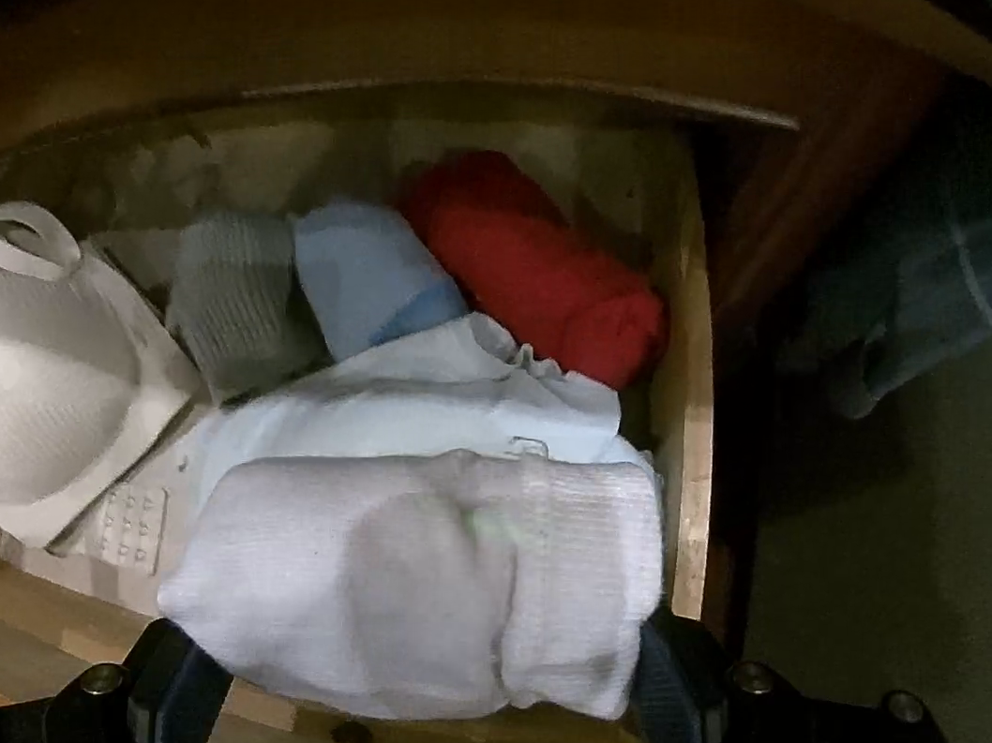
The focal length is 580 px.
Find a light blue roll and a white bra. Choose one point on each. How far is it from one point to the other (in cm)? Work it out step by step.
Light blue roll: pixel (365, 280), depth ≈ 23.3 cm
White bra: pixel (27, 411), depth ≈ 22.5 cm
Difference in the image plane ≈ 17.1 cm
Depth difference = 23.3 − 22.5 = 0.8 cm
Distance = √(difference in the image plane² + depth difference²) = √(17.1² + 0.8²) = 17.1 cm
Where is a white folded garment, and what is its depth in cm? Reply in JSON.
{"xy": [430, 402], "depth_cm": 20.1}
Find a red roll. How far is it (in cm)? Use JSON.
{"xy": [543, 261], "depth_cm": 20.8}
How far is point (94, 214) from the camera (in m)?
0.32
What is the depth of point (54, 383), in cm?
23.1
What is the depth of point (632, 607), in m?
0.09
